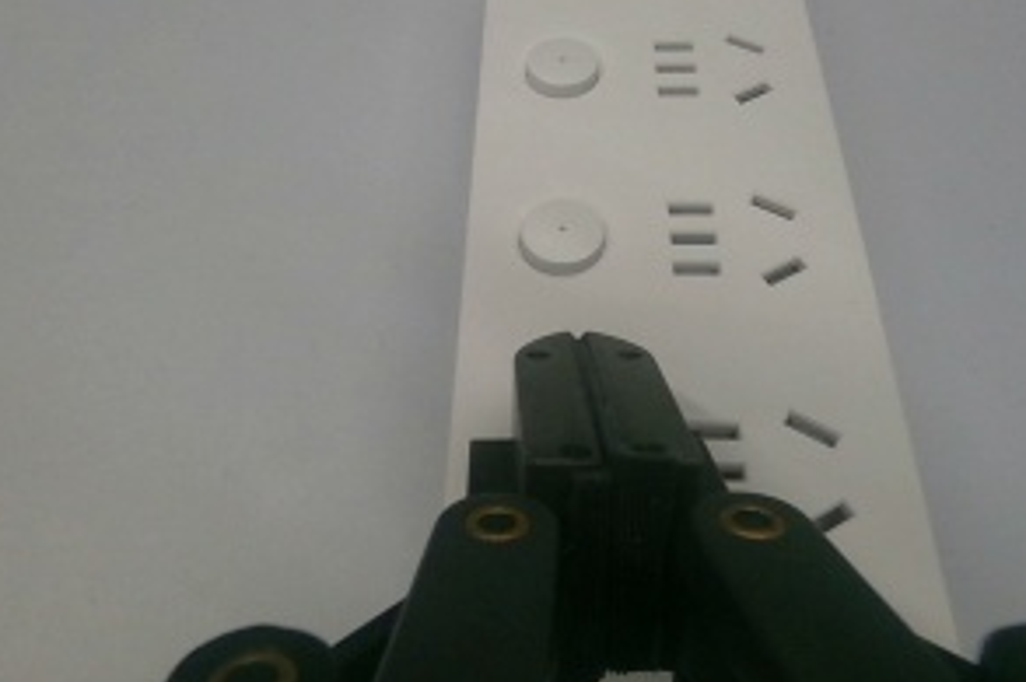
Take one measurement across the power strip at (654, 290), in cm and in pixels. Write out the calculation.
Physical size ~ 6.8 cm
Opposite edges: (463, 290), (873, 290)
Size in the image = 873 - 463 = 410 px
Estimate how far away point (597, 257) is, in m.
0.130
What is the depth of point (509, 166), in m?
0.144
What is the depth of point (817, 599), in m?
0.060
